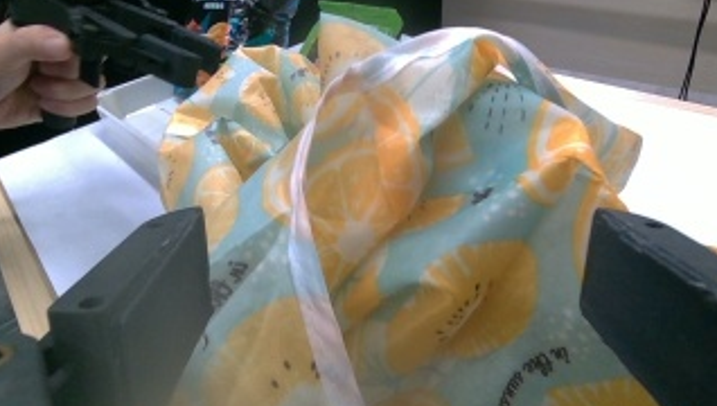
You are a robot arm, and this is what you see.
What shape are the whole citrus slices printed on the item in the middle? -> Roughly round
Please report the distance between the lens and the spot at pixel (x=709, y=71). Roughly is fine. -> 52 inches
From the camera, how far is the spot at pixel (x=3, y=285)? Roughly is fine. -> 58 inches
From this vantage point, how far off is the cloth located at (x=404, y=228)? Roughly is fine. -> 5 inches
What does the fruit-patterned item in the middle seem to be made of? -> It seems to be made of thin, soft fabric.
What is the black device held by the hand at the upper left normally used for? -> It looks like a gripper, for grasping things
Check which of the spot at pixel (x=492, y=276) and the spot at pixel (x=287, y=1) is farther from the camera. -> The spot at pixel (x=287, y=1)
